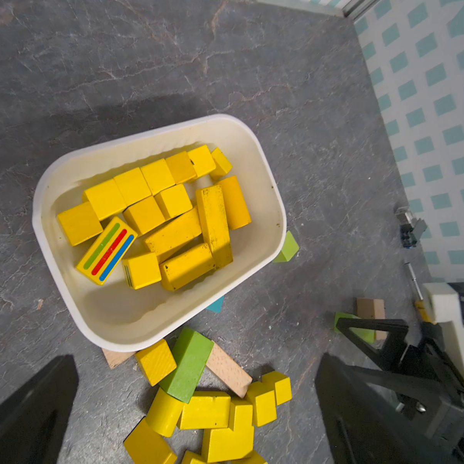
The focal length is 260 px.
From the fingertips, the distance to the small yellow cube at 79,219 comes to 182 mm.
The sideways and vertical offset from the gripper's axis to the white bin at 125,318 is 70 mm left and 109 mm down.
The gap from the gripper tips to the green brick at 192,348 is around 187 mm.
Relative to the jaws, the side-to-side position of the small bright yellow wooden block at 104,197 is 86 mm left.
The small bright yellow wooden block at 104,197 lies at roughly 248 mm from the camera.
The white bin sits 263 mm from the camera.
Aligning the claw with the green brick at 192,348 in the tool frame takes 2 mm left and 141 mm down.
